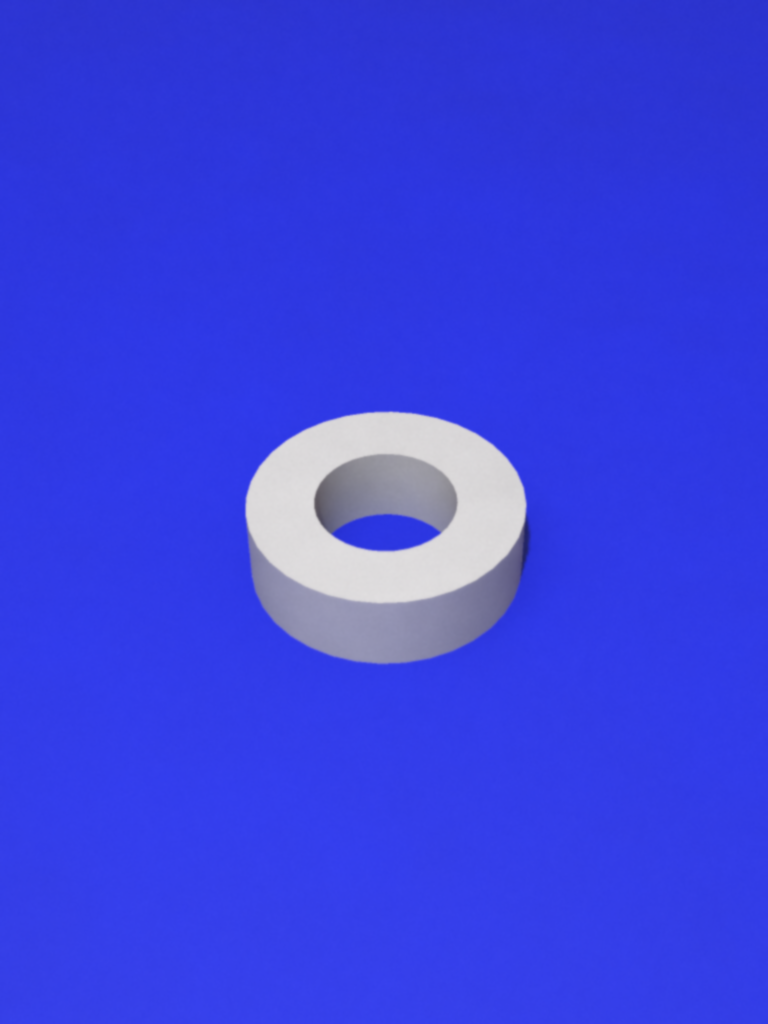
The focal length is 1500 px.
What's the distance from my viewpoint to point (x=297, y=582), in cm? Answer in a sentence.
Point (x=297, y=582) has a depth from the camera of 31.5 centimetres.

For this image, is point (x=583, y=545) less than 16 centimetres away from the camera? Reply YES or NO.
NO.

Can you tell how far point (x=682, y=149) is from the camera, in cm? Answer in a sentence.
In this image, the depth of point (x=682, y=149) is roughly 48.0 centimetres.

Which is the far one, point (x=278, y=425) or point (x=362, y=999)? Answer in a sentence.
For point (x=278, y=425) versus point (x=362, y=999), the deeper object is point (x=278, y=425).

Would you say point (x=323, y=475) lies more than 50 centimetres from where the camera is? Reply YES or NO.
NO.

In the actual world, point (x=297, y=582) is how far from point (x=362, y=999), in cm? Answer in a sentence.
Point (x=297, y=582) and point (x=362, y=999) sit about 8.8 centimetres from each other.

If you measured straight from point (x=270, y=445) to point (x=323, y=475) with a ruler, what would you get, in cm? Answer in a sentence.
The actual distance between point (x=270, y=445) and point (x=323, y=475) is close to 4.1 centimetres.

